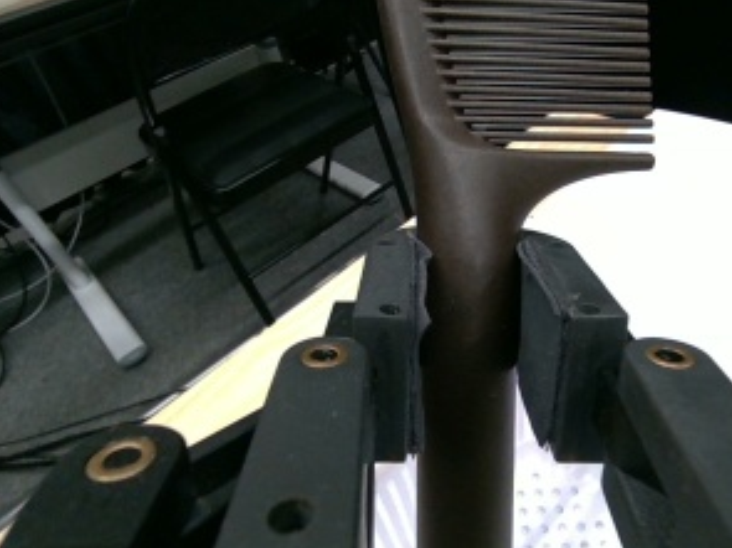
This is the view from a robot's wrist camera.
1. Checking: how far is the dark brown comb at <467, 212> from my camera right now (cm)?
approx. 9.7 centimeters
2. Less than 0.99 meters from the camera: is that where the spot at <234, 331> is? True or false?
false
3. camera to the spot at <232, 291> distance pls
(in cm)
approx. 143.0 centimeters
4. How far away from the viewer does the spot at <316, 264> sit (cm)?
approx. 142.6 centimeters
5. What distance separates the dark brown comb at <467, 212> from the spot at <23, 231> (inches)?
approx. 73.4 inches
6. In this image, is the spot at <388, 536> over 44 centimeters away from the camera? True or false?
false
